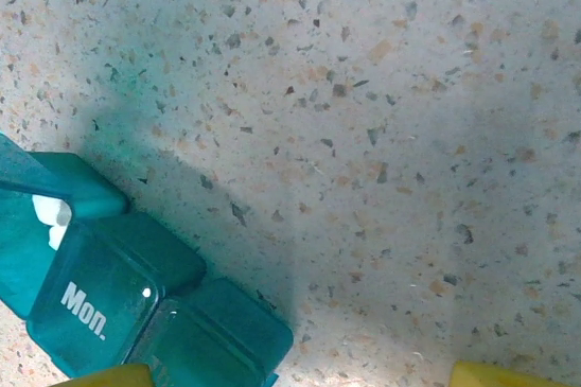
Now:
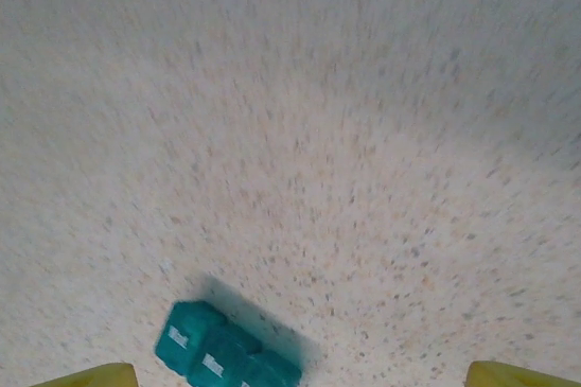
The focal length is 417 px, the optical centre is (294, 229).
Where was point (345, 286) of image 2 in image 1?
[424, 115]
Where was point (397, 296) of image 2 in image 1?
[573, 144]
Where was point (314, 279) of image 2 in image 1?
[341, 95]
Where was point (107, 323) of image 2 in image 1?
out of view
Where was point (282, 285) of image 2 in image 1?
[257, 111]
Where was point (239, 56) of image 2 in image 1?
out of view
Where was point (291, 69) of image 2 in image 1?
out of view
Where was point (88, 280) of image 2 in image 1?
out of view
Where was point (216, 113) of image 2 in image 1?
out of view
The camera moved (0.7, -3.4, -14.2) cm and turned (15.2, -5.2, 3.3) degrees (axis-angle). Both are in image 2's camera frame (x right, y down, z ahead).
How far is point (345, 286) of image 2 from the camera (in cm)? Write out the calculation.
In image 1: (424, 115)
Lens distortion: small
Without the rotation = (424, 115) rotated by (-15.2, 5.2, -3.3) degrees = (457, 218)
Parallax in x = 457 − 345 = 112 px
Pixels from centre = 457 − 294 = 163 px
Depth = (focal length × move right − pixels from centre × move ahead) ÷ parallax = (417 × 0.7 − 163 × (-14.2)) ÷ 112 = (291.9 − (-2314.6)) ÷ 112 = 2606.5 ÷ 112 = 23.3 cm
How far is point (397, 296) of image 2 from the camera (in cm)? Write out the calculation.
In image 1: (573, 144)
Lens distortion: small
Without the rotation = (573, 144) rotated by (-15.2, 5.2, -3.3) degrees = (621, 236)
Parallax in x = 621 − 397 = 224 px
Pixels from centre = 621 − 294 = 327 px
Depth = (focal length × move right − pixels from centre × move ahead) ÷ parallax = (417 × 0.7 − 327 × (-14.2)) ÷ 224 = (291.9 − (-4643.4)) ÷ 224 = 4935.3 ÷ 224 = 22.0 cm
